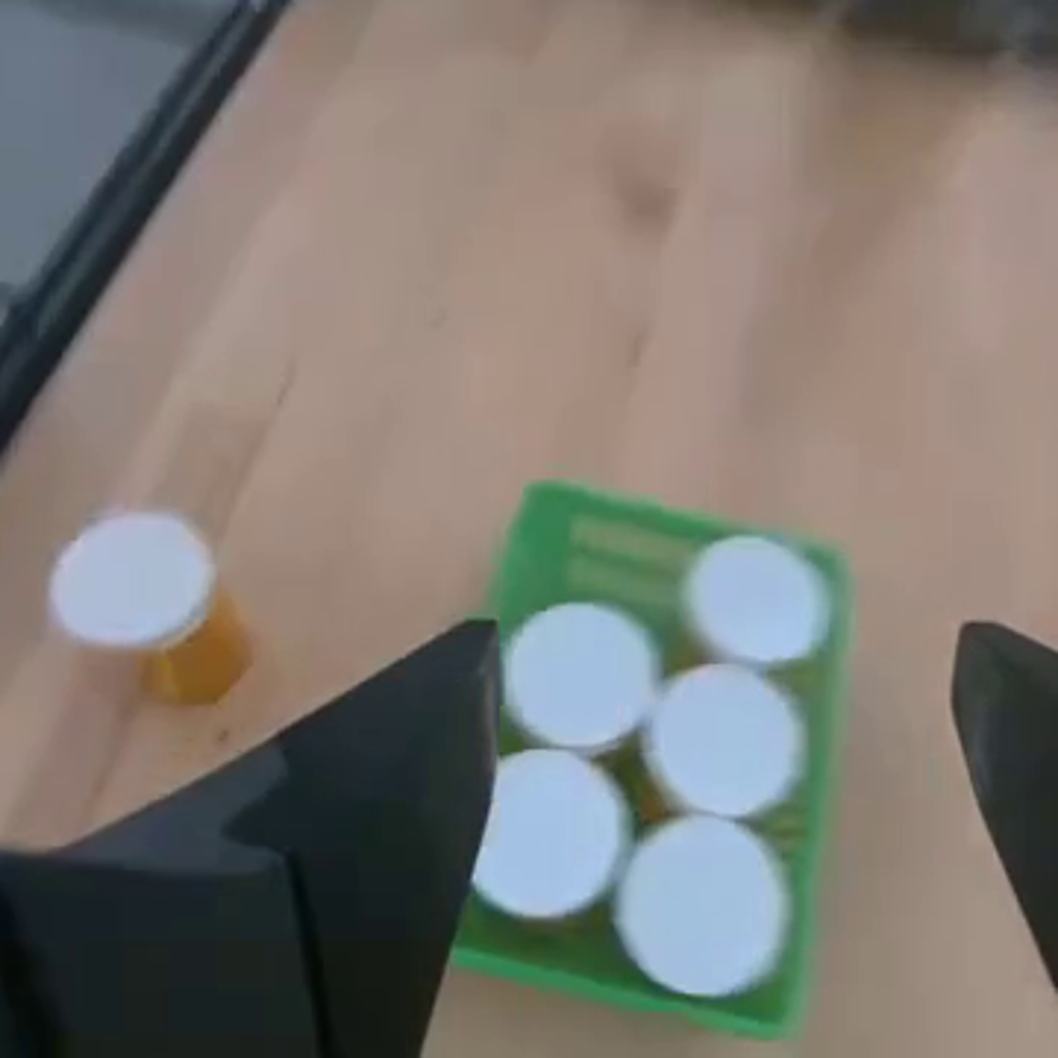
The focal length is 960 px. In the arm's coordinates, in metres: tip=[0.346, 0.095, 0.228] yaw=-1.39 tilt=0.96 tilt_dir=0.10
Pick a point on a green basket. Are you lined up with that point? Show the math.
Green basket: pixel (580, 551)
Going straight down, the gripper lands at: (615, 963)
Error right in the image ≈ -0.013 m
Error up in the image ≈ 0.128 m
Image right, in the arm's axes = (cos(yaw), sin(yaw)) = (cos(-1.39), sin(-1.39)) = (0.180, -0.984)
Image up, in the arm's axes = (-sin(yaw), cos(yaw)) = (0.984, 0.180)
Move = error right × image right + error up × image up = -0.013 × (0.180, -0.984) + 0.128 × (0.984, 0.180) = (0.124, 0.036) m
New position = tip + move = (0.346, 0.095) + (0.124, 0.036) = (0.470, 0.131) m
Distance to move = √(0.124² + 0.036²) = 0.129 m
Lined up (within 0.02 m)? 0.129 ≥ 0.02, so no
